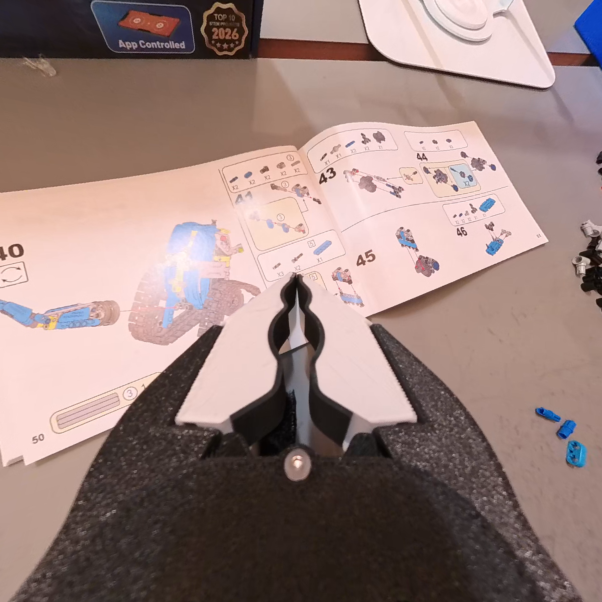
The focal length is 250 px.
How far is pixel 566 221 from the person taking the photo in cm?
22.7

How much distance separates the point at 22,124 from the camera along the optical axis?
0.472ft

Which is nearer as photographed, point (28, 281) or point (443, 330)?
point (28, 281)

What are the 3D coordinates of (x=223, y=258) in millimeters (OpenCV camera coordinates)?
(-46, -25, 150)

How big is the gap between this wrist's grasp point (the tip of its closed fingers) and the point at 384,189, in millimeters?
87

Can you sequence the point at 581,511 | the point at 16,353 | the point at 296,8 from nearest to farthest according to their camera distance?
1. the point at 16,353
2. the point at 581,511
3. the point at 296,8

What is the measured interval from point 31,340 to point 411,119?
29.9 cm

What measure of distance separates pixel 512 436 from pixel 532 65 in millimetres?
377

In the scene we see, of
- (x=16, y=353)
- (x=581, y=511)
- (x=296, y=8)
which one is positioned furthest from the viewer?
(x=296, y=8)

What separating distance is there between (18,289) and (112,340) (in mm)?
50

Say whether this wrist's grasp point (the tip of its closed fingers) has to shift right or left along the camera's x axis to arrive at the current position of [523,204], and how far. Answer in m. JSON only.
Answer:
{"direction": "right", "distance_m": 0.193}

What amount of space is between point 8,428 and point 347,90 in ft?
0.98

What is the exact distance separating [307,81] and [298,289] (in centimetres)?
18.4

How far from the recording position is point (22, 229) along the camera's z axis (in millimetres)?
130

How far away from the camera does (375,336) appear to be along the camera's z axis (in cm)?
9.1

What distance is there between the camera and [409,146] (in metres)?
0.20

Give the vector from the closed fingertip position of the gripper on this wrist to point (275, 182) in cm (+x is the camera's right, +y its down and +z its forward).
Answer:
(-1.7, -6.3, 1.4)

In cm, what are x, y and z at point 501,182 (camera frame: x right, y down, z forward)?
(17.4, -10.3, 22.0)

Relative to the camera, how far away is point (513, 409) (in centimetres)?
16.9

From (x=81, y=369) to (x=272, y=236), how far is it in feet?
0.40

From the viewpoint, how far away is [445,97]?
23.4 cm

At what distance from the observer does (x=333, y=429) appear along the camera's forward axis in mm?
74

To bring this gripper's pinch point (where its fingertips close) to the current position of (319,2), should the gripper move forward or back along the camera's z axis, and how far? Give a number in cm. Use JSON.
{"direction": "forward", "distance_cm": 7.5}

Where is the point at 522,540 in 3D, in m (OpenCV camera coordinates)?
(0.039, 0.043, 0.045)

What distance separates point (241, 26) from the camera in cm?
17.1

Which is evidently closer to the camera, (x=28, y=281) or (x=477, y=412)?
(x=28, y=281)

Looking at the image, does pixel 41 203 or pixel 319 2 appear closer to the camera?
pixel 41 203
